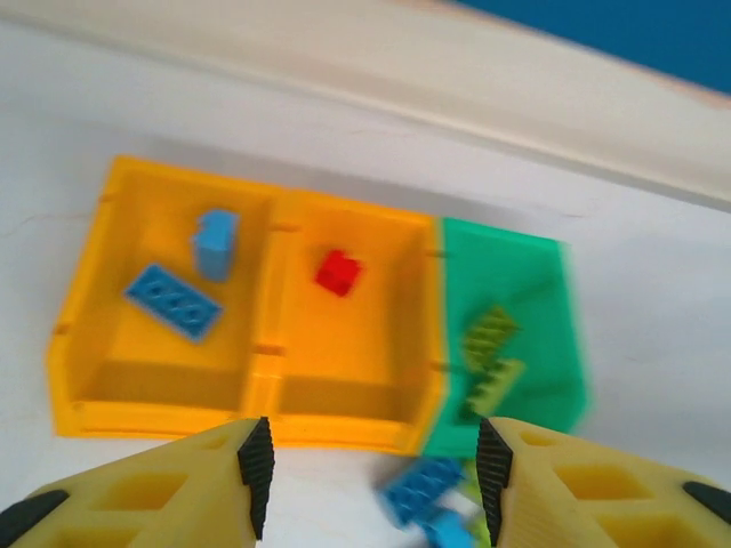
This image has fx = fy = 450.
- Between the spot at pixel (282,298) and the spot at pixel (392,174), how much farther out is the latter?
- 16.9 centimetres.
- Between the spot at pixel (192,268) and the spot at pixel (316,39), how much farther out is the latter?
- 7.4 centimetres.
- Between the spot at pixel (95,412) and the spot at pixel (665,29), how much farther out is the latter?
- 13.9 centimetres.
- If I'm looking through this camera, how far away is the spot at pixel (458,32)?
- 42.5 centimetres.
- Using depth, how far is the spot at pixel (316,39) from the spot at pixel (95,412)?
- 37.3 centimetres.
